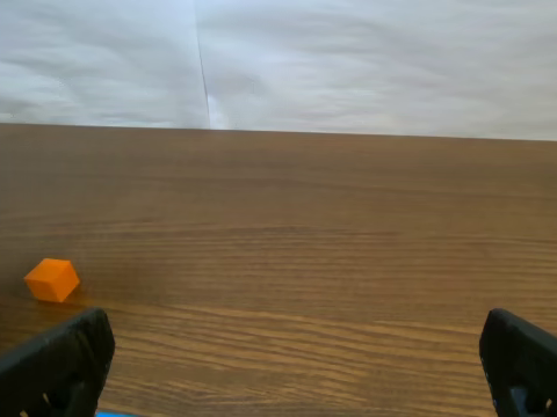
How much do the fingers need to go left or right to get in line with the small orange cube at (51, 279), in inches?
left by 8
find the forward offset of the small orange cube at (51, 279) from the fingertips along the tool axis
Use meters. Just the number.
0.18
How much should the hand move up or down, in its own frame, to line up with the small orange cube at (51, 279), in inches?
down by 5
